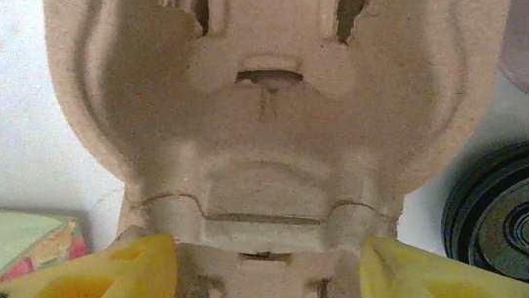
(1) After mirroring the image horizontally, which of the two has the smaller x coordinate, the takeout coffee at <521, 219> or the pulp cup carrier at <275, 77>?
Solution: the takeout coffee
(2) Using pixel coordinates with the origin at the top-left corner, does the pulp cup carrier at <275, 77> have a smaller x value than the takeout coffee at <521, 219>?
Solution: yes
